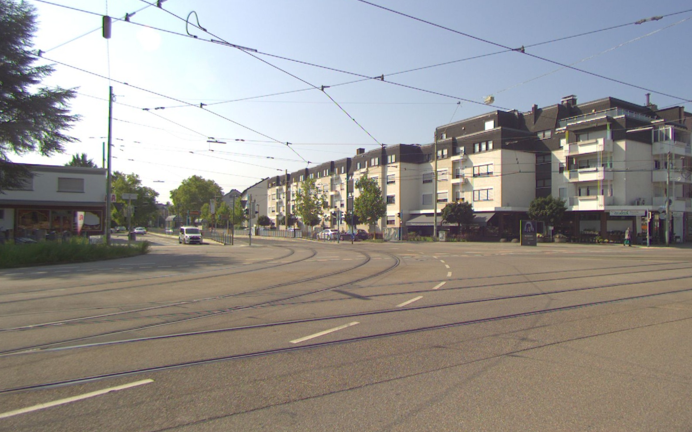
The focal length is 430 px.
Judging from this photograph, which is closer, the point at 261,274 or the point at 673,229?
the point at 261,274

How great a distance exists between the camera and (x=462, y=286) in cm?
1096

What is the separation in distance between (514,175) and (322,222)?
117ft

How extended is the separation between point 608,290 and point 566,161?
135ft

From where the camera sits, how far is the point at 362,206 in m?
48.7

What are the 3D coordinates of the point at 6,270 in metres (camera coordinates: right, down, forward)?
(-11.99, 1.84, 15.07)

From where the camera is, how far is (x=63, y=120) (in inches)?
1122

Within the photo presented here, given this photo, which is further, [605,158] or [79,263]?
[605,158]

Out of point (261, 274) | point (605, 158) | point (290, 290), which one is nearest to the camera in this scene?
point (290, 290)

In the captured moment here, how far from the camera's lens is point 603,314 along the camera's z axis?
7.62 metres

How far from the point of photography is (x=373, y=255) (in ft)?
73.6

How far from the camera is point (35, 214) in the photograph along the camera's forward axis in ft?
138

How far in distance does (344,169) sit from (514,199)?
2889 centimetres

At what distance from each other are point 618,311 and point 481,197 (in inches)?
1739

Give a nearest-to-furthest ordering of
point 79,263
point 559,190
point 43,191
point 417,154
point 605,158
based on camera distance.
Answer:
point 79,263, point 43,191, point 605,158, point 559,190, point 417,154

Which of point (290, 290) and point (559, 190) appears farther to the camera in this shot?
point (559, 190)

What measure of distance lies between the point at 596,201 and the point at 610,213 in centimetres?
478

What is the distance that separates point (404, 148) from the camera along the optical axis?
5936 cm

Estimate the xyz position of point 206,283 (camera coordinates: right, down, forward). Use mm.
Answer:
(-3686, 1699, 11260)

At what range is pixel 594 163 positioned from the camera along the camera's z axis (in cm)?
4361

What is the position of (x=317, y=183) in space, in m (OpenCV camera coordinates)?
(-5.16, -5.69, 78.60)

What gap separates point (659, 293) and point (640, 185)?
42.2 metres

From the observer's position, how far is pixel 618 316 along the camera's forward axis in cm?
744
